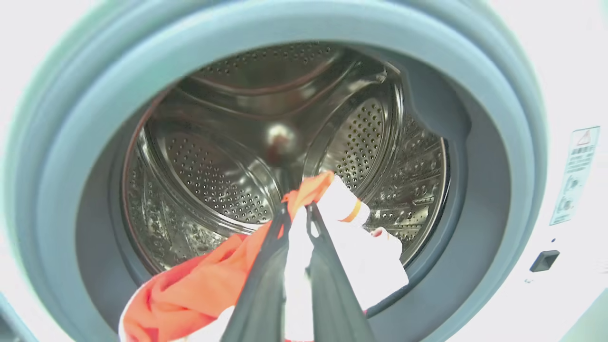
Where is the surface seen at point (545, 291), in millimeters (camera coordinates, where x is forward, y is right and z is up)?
(180, 199, -103)

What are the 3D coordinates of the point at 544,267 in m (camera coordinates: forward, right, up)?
(0.167, 0.182, -0.077)

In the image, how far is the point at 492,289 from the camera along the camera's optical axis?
177mm

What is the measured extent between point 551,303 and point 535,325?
27mm

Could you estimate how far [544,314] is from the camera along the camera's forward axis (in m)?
0.191

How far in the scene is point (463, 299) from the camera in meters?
0.187

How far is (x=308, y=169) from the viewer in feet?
1.493

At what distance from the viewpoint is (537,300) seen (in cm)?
18.4

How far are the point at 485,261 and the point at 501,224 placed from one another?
0.123ft

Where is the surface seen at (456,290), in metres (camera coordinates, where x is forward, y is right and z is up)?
(0.196, 0.130, -0.106)

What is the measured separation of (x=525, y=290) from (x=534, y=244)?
0.051 metres

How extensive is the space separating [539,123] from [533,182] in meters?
0.040

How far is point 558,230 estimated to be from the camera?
0.494ft

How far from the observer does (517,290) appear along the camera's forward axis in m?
0.176

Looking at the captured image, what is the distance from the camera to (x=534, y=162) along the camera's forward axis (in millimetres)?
122

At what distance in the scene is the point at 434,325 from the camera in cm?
20.3
